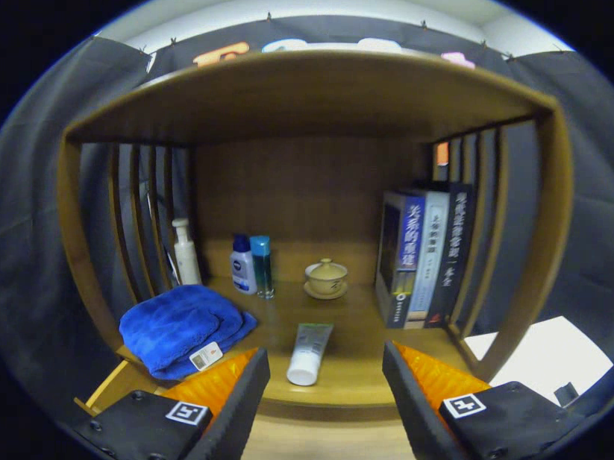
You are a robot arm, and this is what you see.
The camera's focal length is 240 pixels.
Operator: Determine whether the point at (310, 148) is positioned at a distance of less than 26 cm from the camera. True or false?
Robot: false
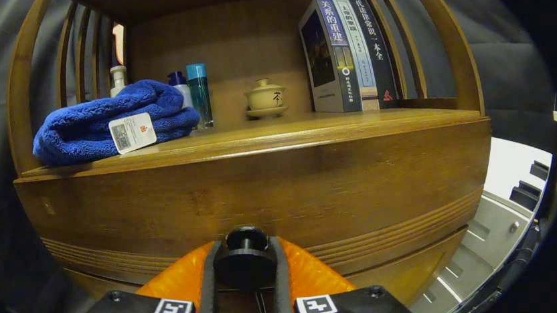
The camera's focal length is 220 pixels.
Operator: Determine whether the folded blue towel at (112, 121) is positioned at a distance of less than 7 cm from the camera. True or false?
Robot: false
